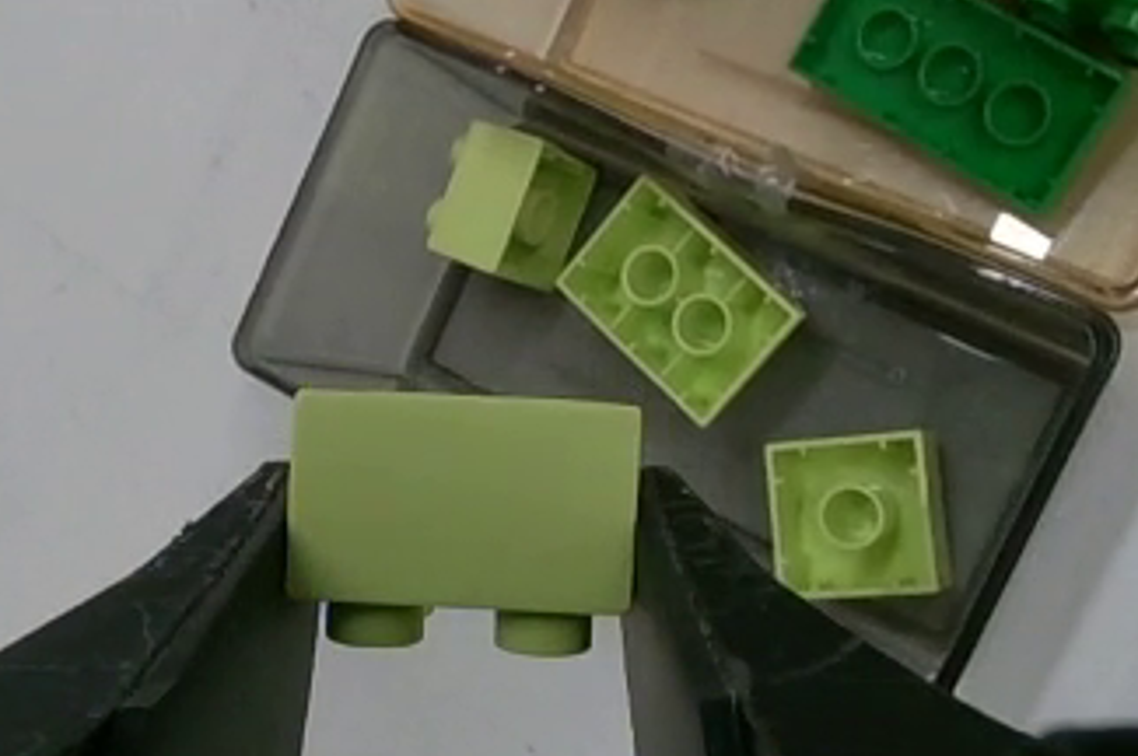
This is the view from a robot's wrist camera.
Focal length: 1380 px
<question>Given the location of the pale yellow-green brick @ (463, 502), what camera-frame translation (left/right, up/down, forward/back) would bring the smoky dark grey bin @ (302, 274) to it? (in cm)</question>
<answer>right: 4.1 cm, down: 2.9 cm, back: 17.0 cm</answer>
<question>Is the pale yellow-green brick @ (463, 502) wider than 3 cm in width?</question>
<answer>no</answer>
